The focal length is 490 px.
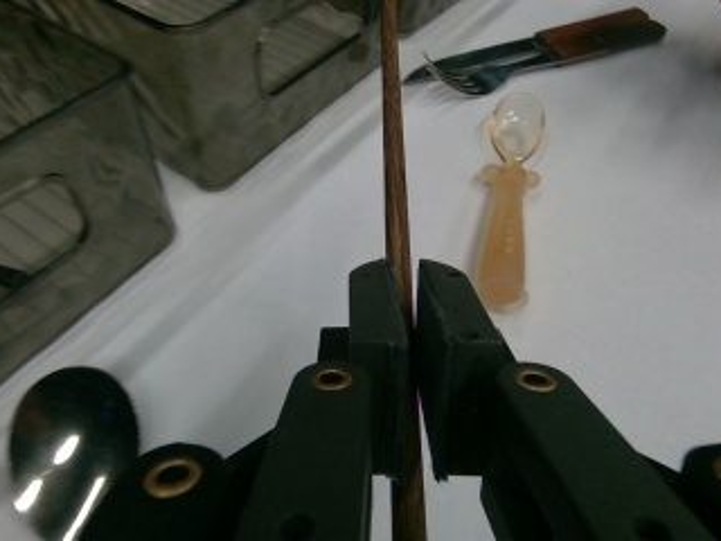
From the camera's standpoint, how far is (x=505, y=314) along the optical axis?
0.198 m

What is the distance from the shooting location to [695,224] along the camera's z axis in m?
0.238

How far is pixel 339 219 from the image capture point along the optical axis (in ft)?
0.720

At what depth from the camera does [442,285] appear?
3.67 inches

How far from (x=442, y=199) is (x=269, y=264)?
0.088m

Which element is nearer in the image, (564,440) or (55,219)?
(564,440)

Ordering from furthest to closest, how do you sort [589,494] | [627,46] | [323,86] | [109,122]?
[627,46] → [323,86] → [109,122] → [589,494]

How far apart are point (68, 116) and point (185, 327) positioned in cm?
8.2

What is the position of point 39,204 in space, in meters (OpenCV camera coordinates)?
(-0.138, -0.029, 0.208)

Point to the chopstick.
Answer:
(395,170)

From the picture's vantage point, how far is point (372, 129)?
25.8cm

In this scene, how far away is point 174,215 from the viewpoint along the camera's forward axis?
213 mm

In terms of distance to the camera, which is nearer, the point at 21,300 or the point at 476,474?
the point at 476,474

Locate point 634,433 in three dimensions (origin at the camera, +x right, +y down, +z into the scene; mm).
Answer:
(98, 59, 174)

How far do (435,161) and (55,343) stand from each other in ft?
0.603

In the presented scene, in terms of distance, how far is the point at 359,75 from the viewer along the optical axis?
0.274m

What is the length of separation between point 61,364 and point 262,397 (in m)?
0.071

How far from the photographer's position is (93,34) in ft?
0.611
